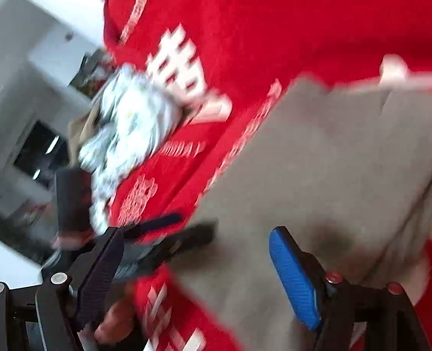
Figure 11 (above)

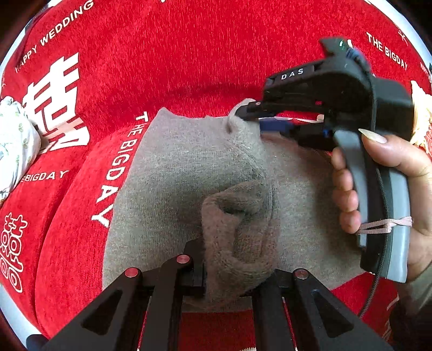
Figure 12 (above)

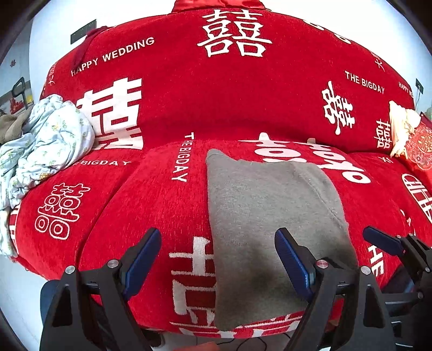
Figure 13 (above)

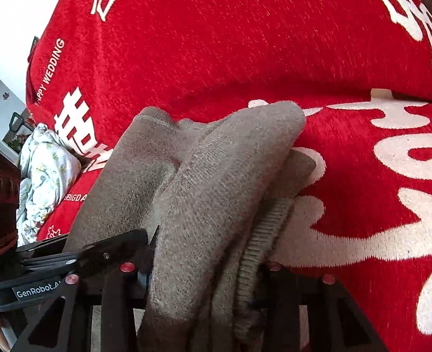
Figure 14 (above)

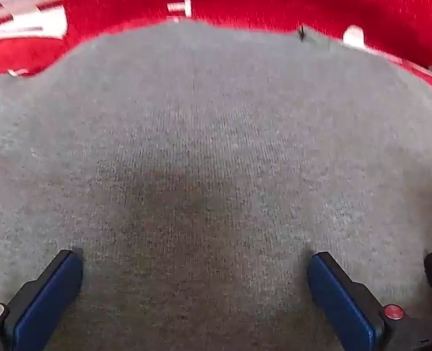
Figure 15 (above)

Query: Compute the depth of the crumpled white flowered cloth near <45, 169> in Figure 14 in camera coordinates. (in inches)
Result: I'd estimate 19.7 inches.
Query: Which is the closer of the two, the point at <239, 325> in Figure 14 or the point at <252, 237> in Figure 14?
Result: It looks like the point at <239, 325> in Figure 14 is nearer.
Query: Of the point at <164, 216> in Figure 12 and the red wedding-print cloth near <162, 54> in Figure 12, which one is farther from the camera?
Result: My answer is the red wedding-print cloth near <162, 54> in Figure 12.
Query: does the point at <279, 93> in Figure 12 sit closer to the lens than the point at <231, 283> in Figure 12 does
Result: nope
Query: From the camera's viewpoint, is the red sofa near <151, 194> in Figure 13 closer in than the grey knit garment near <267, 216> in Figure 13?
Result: nope
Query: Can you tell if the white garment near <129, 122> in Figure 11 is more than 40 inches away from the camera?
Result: nope
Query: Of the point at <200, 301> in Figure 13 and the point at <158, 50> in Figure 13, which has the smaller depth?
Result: Going with the point at <200, 301> in Figure 13.
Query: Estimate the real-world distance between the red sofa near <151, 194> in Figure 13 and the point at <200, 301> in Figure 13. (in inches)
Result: approx 8.3 inches
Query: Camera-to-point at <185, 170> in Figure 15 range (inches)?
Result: I'd estimate 5.4 inches.
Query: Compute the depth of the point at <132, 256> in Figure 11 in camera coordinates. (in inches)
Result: Maybe 7.1 inches.
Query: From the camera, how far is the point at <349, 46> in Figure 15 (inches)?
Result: Roughly 10.6 inches from the viewpoint.
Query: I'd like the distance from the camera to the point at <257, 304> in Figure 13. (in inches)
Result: Depth: 4.5 inches.
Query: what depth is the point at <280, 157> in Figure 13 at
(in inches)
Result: I'd estimate 16.5 inches.
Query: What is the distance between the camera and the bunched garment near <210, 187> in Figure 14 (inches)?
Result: 3.6 inches, roughly.
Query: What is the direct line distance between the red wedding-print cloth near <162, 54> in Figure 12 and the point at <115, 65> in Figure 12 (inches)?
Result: Close to 4.4 inches.
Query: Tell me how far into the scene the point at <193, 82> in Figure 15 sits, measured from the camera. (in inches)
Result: 7.5 inches, roughly.
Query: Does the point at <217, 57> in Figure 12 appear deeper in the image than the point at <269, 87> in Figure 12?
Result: yep
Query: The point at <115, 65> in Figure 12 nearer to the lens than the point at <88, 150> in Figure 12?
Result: yep
